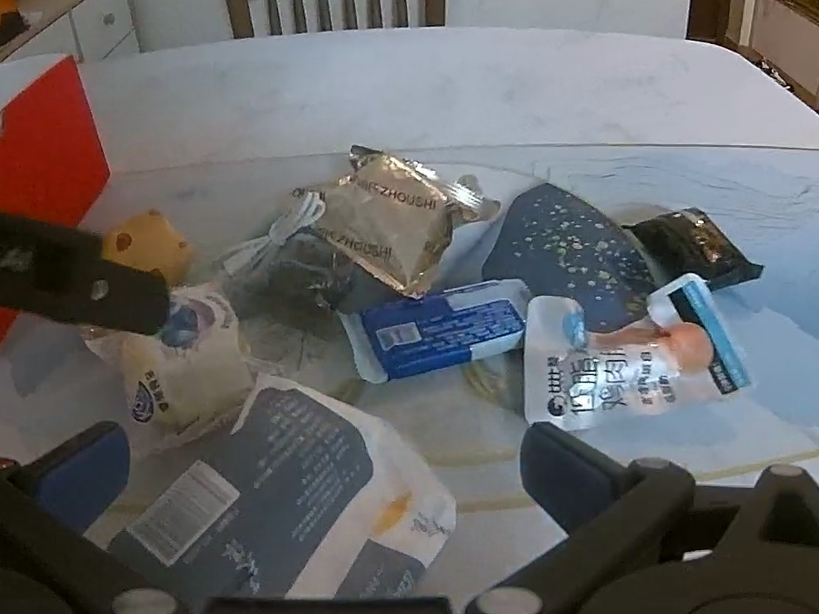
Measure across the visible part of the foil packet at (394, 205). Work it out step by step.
Real size ≈ 6.9 cm
Edge pixels: (352, 167), (445, 251)
Size in the image = √((445 - 352)² + (251 - 167)²) = 125 px
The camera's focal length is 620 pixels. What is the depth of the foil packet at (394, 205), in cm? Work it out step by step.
Depth = focal length × real size / size in the image = 620 × 6.9 / 125 = 34.2 cm
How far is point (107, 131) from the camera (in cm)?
53.5
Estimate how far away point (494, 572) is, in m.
0.207
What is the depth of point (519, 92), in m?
0.514
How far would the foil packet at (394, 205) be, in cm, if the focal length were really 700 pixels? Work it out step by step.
Depth = focal length × real size / size in the image = 700 × 6.9 / 125 = 38.6 cm
